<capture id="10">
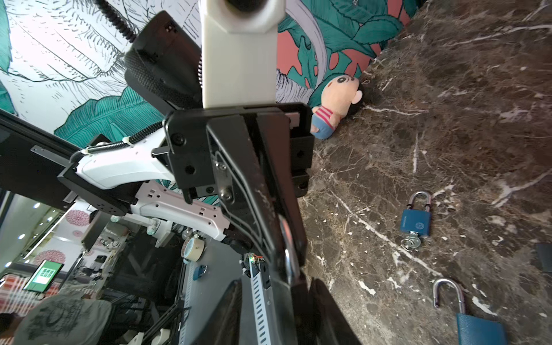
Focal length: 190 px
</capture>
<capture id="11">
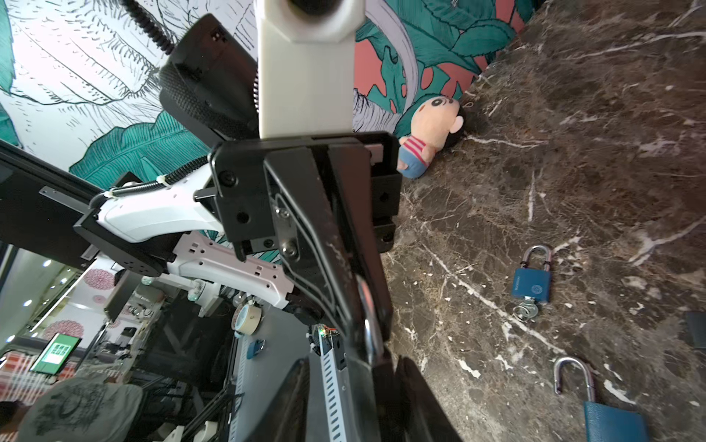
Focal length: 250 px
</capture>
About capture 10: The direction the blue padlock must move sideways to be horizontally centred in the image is left.
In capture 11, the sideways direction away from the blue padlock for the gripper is left.
